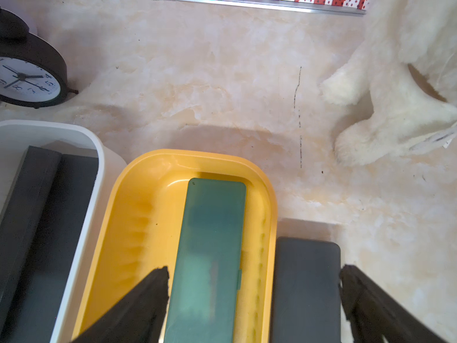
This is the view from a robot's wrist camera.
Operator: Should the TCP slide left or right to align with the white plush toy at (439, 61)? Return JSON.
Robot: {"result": "right"}
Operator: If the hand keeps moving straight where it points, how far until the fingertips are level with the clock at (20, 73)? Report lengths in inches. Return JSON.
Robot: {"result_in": 8}
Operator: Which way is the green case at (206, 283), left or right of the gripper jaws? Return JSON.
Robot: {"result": "left"}
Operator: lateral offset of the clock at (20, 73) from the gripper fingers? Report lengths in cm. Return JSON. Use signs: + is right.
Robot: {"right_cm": -30}
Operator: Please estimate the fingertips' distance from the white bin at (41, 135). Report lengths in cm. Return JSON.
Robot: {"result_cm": 30}
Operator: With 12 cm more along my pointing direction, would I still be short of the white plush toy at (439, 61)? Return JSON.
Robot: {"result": false}
